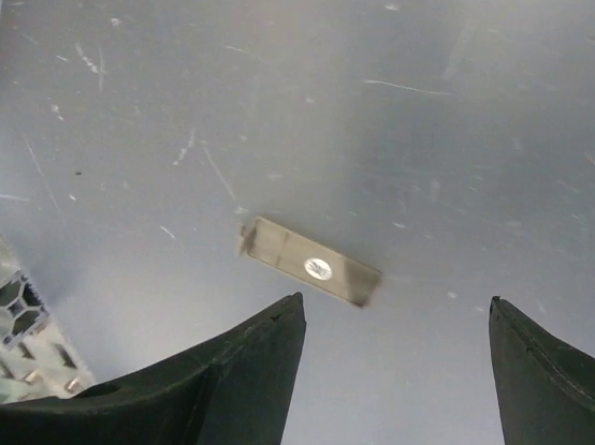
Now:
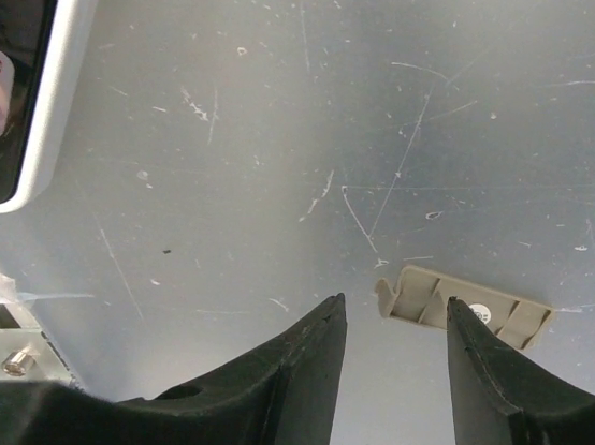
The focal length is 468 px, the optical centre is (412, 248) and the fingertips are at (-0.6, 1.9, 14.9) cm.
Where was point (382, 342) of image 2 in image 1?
[250, 280]
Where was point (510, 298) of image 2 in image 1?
[346, 259]
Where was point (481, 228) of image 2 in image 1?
[315, 195]
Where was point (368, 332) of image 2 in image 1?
[238, 269]
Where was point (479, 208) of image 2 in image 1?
[310, 176]
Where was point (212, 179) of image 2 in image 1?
[105, 120]
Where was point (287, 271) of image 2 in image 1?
[169, 205]
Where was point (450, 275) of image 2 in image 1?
[296, 231]
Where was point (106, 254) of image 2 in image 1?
[35, 168]
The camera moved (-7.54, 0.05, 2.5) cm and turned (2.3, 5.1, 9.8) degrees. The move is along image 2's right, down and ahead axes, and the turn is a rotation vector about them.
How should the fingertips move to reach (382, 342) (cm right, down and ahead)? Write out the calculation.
Match in image 1: (250, 280)
Lens distortion: small
Corrected for the turn = (250, 280) rotated by (-2.3, -5.1, -9.8) degrees = (211, 332)
Shift in x = 211 - 382 = -171 px
Pixels from centre = 211 - 412 = -201 px
Depth = (focal length · move right - pixels from centre · move ahead) / shift = (468 · (-7.54) - (-201) · 2.5) / (-171) = (-3528.72 - (-502.5)) / (-171) = -3026.22 / (-171) = 17.7 cm
Right of the camera = (x - centre x) · depth / focal length = (382 - 412) · 17.7 / 468 = -1.1 cm
Down from the camera = (y - centre y) · depth / focal length = (342 - 248) · 17.7 / 468 = 3.6 cm
Offset = (right, down, depth) - fingertips = (-1.1, 3.6, 17.7) - (-0.6, 1.9, 14.9) = (-0.5, 1.7, 2.8) cm
Would closing now pinch that exact spot? no
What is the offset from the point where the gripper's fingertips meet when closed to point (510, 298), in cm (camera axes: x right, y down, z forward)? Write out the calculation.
Match in image 1: (346, 259)
Lens distortion: small
Corrected for the turn = (346, 259) rotated by (-2.3, -5.1, -9.8) degrees = (307, 293)
Shift in x = 307 - 510 = -203 px
Pixels from centre = 307 - 412 = -105 px
Depth = (focal length · move right - pixels from centre · move ahead) / shift = (468 · (-7.54) - (-105) · 2.5) / (-203) = (-3528.72 - (-262.5)) / (-203) = -3266.22 / (-203) = 16.1 cm
Right of the camera = (x - centre x) · depth / focal length = (510 - 412) · 16.1 / 468 = 3.4 cm
Down from the camera = (y - centre y) · depth / focal length = (298 - 248) · 16.1 / 468 = 1.7 cm
Offset = (right, down, depth) - fingertips = (3.4, 1.7, 16.1) - (-0.6, 1.9, 14.9) = (4.0, -0.2, 1.2) cm
Would closing now pinch that exact spot? maybe
